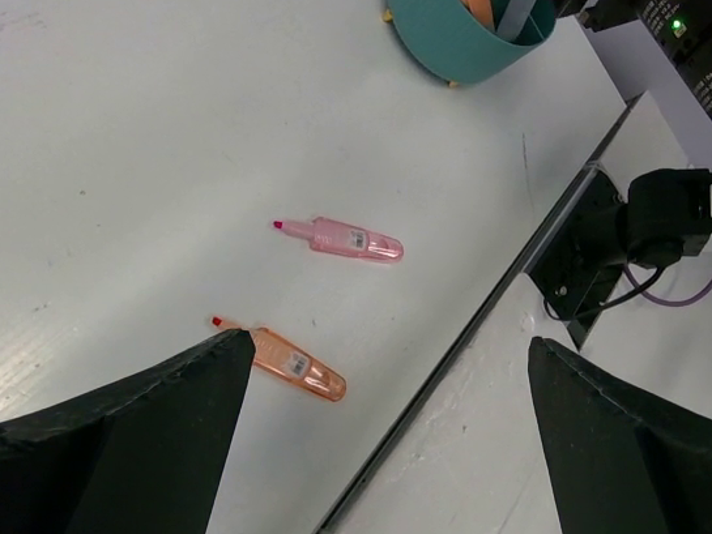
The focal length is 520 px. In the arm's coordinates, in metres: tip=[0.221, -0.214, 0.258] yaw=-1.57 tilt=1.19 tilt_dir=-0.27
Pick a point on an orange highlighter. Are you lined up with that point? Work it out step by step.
Orange highlighter: at (278, 355)
Going straight down, the gripper lands at: (202, 377)
Gap right in the picture: about 0.048 m
Gap up in the picture: about 0.017 m
Picture right, in the arm's axes = (cos(yaw), sin(yaw)) = (cos(-1.57), sin(-1.57)) = (0.001, -1.000)
Picture up, in the arm's axes = (-sin(yaw), cos(yaw)) = (1.000, 0.001)
Move = gap right * picture right + gap up * picture up = 0.048 * (0.001, -1.000) + 0.017 * (1.000, 0.001) = (0.017, -0.048) m
New position = tip + move = (0.221, -0.214) + (0.017, -0.048) = (0.238, -0.262) m
Distance to move = sqrt(0.017^2 + (-0.048)^2) = 0.051 m
Lined up (within 0.02 m)? 0.051 >= 0.02, so no
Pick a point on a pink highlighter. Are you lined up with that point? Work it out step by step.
Pink highlighter: at (331, 236)
Going straight down, the gripper lands at: (202, 377)
Gap right in the picture: about 0.084 m
Gap up in the picture: about 0.113 m
Picture right, in the arm's axes = (cos(yaw), sin(yaw)) = (cos(-1.57), sin(-1.57)) = (0.001, -1.000)
Picture up, in the arm's axes = (-sin(yaw), cos(yaw)) = (1.000, 0.001)
Move = gap right * picture right + gap up * picture up = 0.084 * (0.001, -1.000) + 0.113 * (1.000, 0.001) = (0.113, -0.084) m
New position = tip + move = (0.221, -0.214) + (0.113, -0.084) = (0.334, -0.298) m
Distance to move = sqrt(0.113^2 + (-0.084)^2) = 0.141 m
Lined up (within 0.02 m)? 0.141 >= 0.02, so no
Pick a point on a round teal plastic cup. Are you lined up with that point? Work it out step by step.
Round teal plastic cup: at (435, 25)
Going straight down, the gripper lands at: (202, 377)
Gap right in the picture: about 0.146 m
Gap up in the picture: about 0.300 m
Picture right, in the arm's axes = (cos(yaw), sin(yaw)) = (cos(-1.57), sin(-1.57)) = (0.001, -1.000)
Picture up, in the arm's axes = (-sin(yaw), cos(yaw)) = (1.000, 0.001)
Move = gap right * picture right + gap up * picture up = 0.146 * (0.001, -1.000) + 0.300 * (1.000, 0.001) = (0.300, -0.146) m
New position = tip + move = (0.221, -0.214) + (0.300, -0.146) = (0.521, -0.360) m
Distance to move = sqrt(0.300^2 + (-0.146)^2) = 0.334 m
Lined up (within 0.02 m)? 0.334 >= 0.02, so no
